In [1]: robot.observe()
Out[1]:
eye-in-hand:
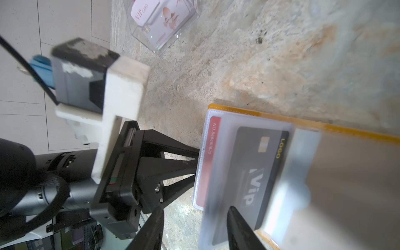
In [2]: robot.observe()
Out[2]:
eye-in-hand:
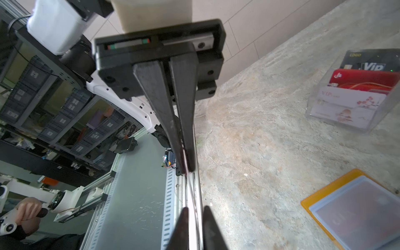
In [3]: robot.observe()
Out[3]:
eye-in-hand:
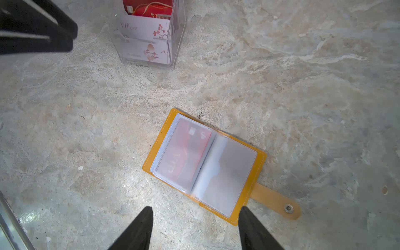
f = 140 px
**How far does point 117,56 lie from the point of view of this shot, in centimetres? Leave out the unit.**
27.1

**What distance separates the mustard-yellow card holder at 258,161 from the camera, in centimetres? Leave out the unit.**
20.2

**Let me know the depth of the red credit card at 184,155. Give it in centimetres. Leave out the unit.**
21.0

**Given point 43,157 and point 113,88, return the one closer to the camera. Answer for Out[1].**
point 113,88

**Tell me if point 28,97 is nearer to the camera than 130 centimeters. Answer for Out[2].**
no

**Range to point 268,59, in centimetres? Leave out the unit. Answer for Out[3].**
23.4

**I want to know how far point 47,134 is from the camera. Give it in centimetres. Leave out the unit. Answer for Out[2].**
216.5

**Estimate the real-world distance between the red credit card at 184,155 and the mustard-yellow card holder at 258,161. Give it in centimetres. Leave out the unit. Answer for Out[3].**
10.9

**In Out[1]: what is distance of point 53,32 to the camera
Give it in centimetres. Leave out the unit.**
42.9

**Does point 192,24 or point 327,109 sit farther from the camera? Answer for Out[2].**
point 327,109

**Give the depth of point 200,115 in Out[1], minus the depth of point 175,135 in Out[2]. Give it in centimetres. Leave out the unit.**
8.5

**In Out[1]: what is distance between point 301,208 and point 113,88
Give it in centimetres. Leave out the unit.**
15.0

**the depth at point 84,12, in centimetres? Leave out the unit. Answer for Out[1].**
45.4

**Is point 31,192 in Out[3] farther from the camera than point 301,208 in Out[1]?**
yes

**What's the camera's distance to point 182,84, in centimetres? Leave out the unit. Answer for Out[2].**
9.7

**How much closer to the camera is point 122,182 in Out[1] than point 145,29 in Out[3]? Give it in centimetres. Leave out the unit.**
11.4

